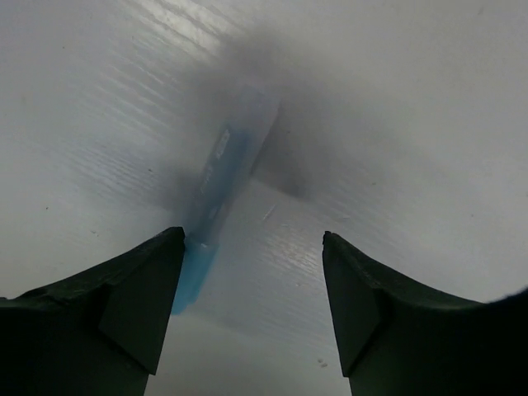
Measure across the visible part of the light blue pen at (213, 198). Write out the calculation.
Actual size ≈ 1.9 cm
Opposite edges: (195, 191), (230, 206)
Size in pixels = √((230 - 195)² + (206 - 191)²) = 38 px
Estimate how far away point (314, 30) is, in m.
0.137
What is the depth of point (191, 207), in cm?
16.0
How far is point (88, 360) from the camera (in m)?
0.071
